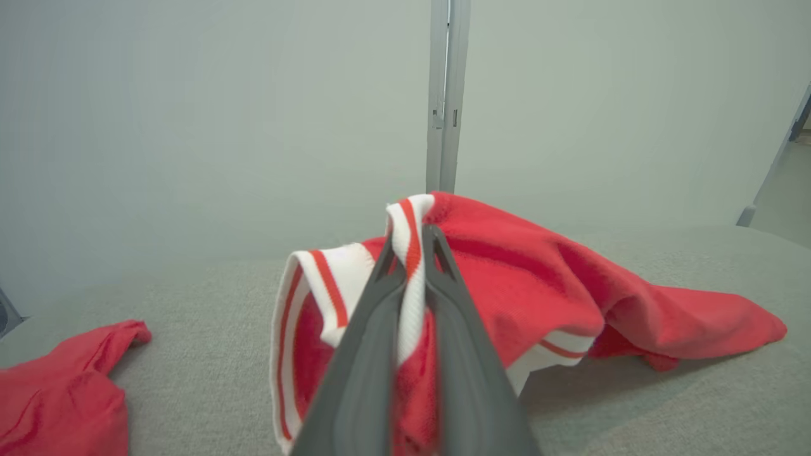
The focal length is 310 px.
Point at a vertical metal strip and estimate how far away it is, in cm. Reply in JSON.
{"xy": [451, 97], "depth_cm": 62.1}
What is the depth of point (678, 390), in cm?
21.9
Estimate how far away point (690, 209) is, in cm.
83.2
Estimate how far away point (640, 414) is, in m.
0.20
